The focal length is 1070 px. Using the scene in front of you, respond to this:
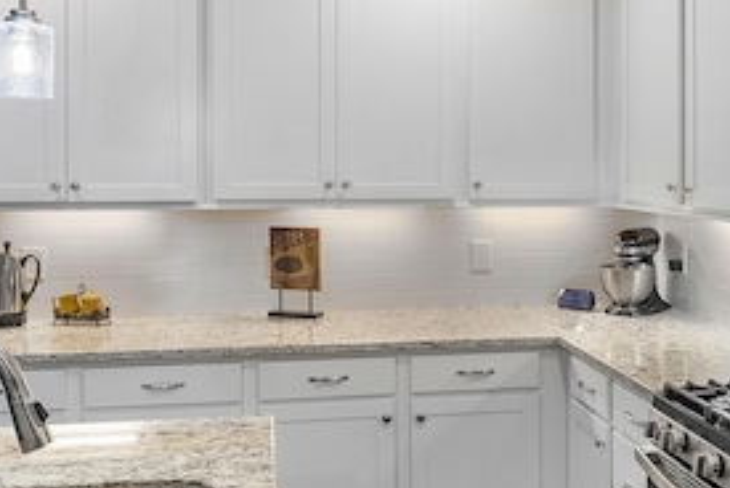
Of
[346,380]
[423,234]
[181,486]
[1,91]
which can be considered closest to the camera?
[181,486]

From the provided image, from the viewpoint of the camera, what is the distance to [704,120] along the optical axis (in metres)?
3.19

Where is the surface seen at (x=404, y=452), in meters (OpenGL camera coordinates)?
(0.14, -0.71, -3.60)

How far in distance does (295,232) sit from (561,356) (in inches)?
42.3

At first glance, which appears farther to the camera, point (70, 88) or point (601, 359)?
point (70, 88)

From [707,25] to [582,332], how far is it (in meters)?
1.11

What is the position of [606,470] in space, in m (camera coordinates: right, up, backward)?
(0.74, -0.69, -3.19)

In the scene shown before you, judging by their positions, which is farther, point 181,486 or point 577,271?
point 577,271

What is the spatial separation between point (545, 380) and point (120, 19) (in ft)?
6.27

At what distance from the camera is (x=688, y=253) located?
13.0ft

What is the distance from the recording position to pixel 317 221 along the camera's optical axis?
4182mm

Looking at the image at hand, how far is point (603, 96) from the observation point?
13.2 feet

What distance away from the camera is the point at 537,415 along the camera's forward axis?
12.0ft

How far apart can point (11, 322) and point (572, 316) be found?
6.68 feet

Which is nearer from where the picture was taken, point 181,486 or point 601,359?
point 181,486

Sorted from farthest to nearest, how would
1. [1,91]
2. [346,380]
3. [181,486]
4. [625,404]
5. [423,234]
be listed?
[423,234], [346,380], [625,404], [1,91], [181,486]

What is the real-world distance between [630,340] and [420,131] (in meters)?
1.09

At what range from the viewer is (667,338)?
350cm

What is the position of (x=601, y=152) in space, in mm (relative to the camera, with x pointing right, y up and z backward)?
(899, 346, -4028)

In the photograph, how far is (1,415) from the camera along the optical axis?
3457 mm

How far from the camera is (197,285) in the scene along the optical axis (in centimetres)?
411

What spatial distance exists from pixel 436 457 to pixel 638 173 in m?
1.23

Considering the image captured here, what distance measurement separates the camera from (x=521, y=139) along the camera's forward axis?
3.99 metres
